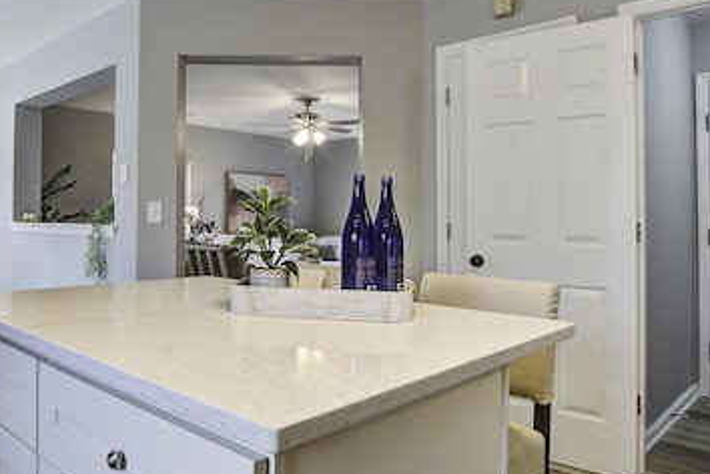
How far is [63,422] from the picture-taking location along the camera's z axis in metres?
1.08

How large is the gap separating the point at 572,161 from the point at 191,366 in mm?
2334

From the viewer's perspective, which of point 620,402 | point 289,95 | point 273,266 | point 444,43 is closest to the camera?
point 273,266

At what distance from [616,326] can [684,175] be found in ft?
5.47

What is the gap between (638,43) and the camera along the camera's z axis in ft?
9.16

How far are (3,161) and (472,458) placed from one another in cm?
500

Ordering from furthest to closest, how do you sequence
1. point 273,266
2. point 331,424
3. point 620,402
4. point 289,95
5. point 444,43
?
point 289,95
point 444,43
point 620,402
point 273,266
point 331,424

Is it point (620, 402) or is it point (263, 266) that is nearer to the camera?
point (263, 266)

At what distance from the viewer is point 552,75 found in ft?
9.50

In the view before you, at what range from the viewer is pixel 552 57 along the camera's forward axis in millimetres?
2890

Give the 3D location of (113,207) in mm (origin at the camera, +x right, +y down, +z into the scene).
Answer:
(-1533, -184, 3601)

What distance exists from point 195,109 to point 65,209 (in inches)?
72.5

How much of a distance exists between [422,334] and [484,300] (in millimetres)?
580

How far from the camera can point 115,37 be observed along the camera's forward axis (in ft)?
11.5

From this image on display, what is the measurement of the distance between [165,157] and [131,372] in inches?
103

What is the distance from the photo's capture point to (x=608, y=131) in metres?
2.78

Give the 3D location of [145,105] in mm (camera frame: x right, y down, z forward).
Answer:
(-1214, -759, 3285)

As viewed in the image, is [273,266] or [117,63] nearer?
[273,266]

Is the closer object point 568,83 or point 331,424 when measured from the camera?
point 331,424

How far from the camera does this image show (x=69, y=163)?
5777mm

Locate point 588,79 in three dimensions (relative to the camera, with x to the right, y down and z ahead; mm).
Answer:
(1016, -708, 2817)

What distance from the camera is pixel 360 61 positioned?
3409 millimetres

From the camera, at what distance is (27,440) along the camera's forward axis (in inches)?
46.4
